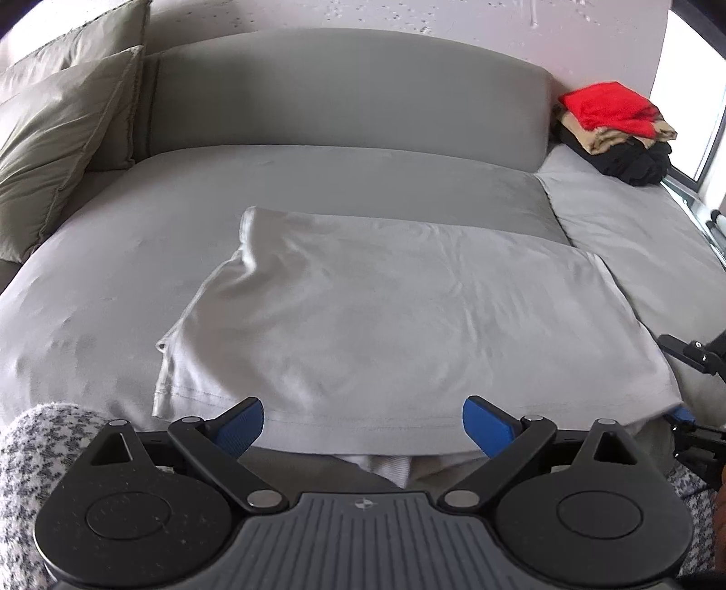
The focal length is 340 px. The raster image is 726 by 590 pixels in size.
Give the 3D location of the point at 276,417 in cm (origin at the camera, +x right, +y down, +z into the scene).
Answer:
(-5.1, 5.4, 17.9)

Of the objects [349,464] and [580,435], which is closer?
[580,435]

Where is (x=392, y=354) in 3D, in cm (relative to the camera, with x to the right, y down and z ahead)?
(1.6, 2.3, 22.5)

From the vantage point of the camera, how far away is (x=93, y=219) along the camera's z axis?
0.358m

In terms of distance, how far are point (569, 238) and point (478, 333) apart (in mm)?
320

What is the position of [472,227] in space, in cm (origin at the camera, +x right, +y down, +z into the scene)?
(12.4, -11.0, 38.4)

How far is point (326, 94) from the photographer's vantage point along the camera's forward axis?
0.534 m

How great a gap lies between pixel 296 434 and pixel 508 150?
2.093 feet

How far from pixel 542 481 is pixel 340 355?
0.167 meters

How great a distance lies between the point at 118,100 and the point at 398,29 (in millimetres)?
596

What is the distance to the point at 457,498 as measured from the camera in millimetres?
62

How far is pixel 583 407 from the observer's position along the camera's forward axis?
20.3cm

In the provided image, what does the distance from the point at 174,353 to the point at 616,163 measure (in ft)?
2.319

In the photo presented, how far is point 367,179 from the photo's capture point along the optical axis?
17.82 inches

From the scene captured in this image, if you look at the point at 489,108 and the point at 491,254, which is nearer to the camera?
the point at 491,254

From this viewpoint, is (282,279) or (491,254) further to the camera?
(491,254)

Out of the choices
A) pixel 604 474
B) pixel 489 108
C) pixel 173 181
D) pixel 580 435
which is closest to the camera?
pixel 604 474

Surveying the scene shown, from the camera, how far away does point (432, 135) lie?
0.563 metres

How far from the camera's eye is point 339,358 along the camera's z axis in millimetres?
217

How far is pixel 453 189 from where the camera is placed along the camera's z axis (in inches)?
18.04

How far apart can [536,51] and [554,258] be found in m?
0.591

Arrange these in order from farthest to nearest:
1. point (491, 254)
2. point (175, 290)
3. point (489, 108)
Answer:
point (489, 108)
point (491, 254)
point (175, 290)

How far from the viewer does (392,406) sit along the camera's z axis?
0.194 m
